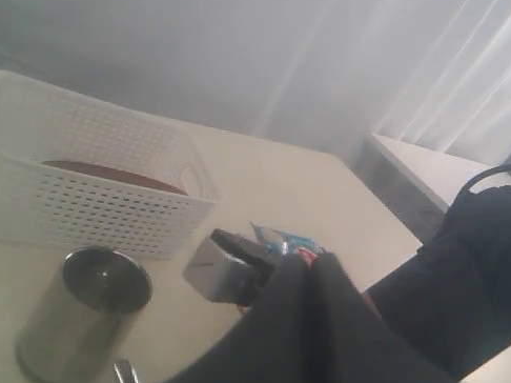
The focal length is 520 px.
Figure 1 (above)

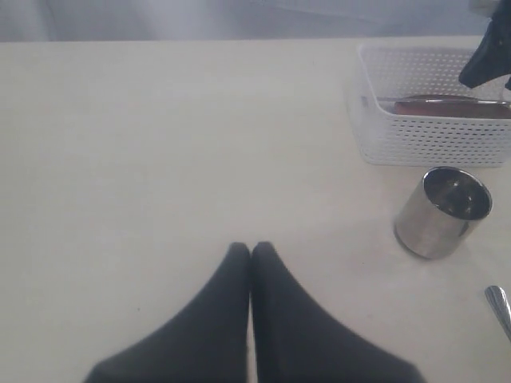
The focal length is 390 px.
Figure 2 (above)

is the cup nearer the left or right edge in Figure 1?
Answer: left
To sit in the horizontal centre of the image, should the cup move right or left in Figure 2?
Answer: left
